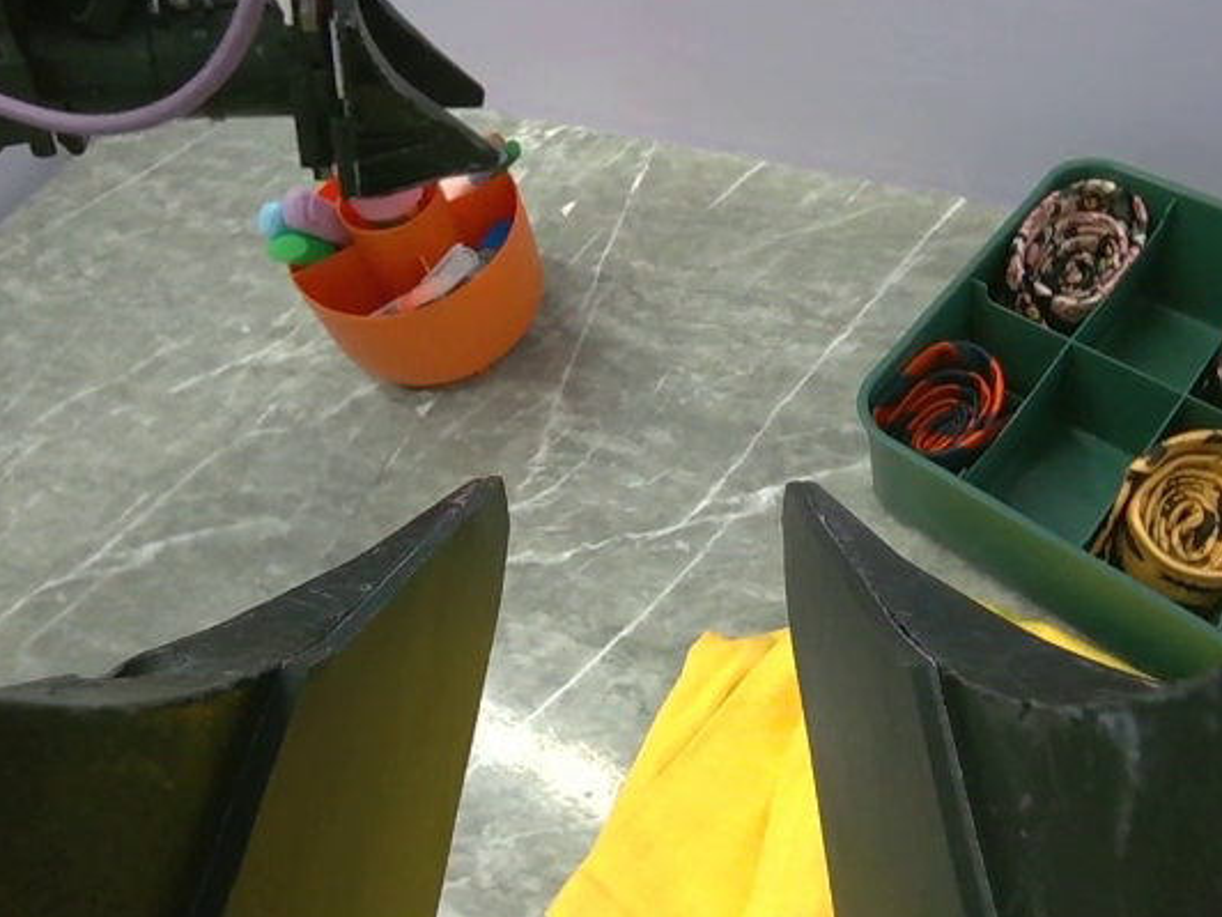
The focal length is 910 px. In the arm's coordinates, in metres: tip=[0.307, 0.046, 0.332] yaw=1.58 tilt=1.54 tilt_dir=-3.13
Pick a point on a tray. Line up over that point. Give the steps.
Tray: at (1101, 391)
Spot straight below the gripper: (767, 856)
Gap right in the picture ≈ 0.189 m
Gap up in the picture ≈ 0.215 m
Picture right, in the arm's axes = (cos(yaw), sin(yaw)) = (cos(1.58), sin(1.58)) = (-0.009, 1.000)
Picture up, in the arm's axes = (-sin(yaw), cos(yaw)) = (-1.000, -0.009)
Move = gap right × picture right + gap up × picture up = 0.189 × (-0.009, 1.000) + 0.215 × (-1.000, -0.009) = (-0.217, 0.187) m
Target = tip + move = (0.307, 0.046) + (-0.217, 0.187) = (0.090, 0.233) m
Distance to move = √((-0.217)² + 0.187²) = 0.286 m
Already lined up (within 0.02 m)? 0.286 ≥ 0.02, so no
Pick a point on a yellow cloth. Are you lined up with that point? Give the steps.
Yellow cloth: at (708, 851)
Spot straight below the gripper: (767, 856)
Gap right in the picture ≈ -0.026 m
Gap up in the picture ≈ 0.006 m
Picture right, in the arm's axes = (cos(yaw), sin(yaw)) = (cos(1.58), sin(1.58)) = (-0.009, 1.000)
Picture up, in the arm's axes = (-sin(yaw), cos(yaw)) = (-1.000, -0.009)
Move = gap right × picture right + gap up × picture up = -0.026 × (-0.009, 1.000) + 0.006 × (-1.000, -0.009) = (-0.006, -0.026) m
Target = tip + move = (0.307, 0.046) + (-0.006, -0.026) = (0.301, 0.020) m
Distance to move = √((-0.006)² + (-0.026)²) = 0.027 m
Lined up (within 0.02 m)? 0.027 ≥ 0.02, so no
